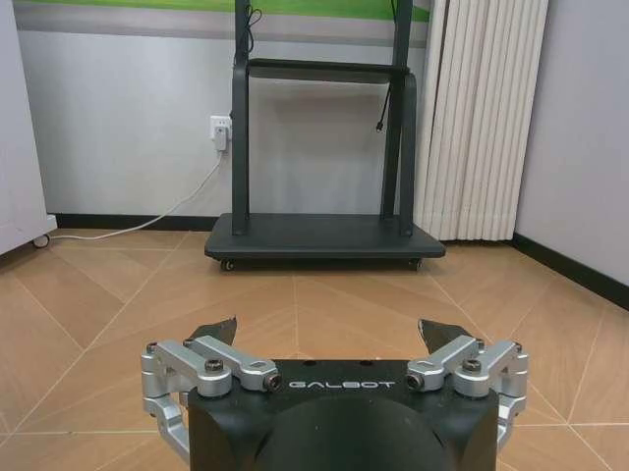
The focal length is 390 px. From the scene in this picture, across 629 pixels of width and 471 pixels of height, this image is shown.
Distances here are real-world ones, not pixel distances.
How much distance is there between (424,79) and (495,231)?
0.600 metres

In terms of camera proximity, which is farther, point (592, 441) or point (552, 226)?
point (552, 226)

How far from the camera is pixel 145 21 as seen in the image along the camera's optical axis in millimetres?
1293

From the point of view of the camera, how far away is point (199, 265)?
3.800ft

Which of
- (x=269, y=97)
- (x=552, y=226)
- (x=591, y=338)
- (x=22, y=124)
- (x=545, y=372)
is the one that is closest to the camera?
(x=545, y=372)

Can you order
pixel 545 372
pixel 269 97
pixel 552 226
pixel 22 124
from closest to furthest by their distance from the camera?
pixel 545 372, pixel 22 124, pixel 552 226, pixel 269 97

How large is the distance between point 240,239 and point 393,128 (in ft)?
2.157

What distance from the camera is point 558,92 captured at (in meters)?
1.215

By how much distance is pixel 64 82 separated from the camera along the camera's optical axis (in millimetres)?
1333

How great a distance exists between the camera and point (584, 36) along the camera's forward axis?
3.664 feet

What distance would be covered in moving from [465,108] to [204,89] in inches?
35.70

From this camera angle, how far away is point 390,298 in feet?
3.222

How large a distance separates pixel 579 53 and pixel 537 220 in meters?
0.525

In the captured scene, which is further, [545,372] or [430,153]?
[430,153]

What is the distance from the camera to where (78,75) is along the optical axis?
52.31 inches

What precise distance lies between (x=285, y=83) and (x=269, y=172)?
0.322 meters

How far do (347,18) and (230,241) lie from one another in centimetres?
88.5

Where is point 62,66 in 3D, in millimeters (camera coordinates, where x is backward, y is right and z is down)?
(-1318, -857, -597)

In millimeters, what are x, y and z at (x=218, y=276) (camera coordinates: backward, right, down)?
(-1079, -256, 107)

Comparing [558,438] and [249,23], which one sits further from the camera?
[249,23]

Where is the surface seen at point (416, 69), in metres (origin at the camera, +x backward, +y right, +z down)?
(-1.380, 0.383, -0.612)

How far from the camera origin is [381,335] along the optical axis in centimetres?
80.9

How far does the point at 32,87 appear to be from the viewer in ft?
4.367
